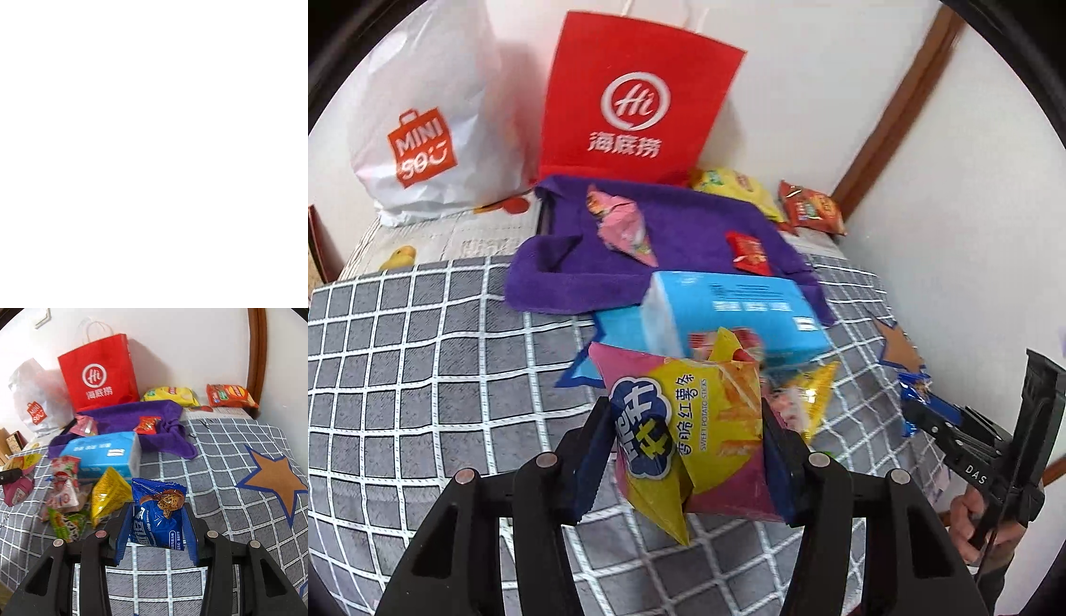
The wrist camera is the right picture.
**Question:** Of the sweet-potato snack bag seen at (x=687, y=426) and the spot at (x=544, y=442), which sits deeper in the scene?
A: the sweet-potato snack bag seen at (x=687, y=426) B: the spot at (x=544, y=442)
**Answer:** B

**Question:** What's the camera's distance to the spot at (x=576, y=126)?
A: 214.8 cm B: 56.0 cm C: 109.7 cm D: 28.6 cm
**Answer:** D

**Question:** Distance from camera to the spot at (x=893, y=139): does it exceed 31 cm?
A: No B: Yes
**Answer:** B

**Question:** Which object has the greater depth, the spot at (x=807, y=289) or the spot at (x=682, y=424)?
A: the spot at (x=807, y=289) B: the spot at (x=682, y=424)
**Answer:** A

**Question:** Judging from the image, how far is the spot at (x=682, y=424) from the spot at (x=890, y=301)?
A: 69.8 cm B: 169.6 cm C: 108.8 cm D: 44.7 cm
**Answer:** A

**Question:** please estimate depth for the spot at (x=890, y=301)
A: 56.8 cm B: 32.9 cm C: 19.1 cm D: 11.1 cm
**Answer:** A

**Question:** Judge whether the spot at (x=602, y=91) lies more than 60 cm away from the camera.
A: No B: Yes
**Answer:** A

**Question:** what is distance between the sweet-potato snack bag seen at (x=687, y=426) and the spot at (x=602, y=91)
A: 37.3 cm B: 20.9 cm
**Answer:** A

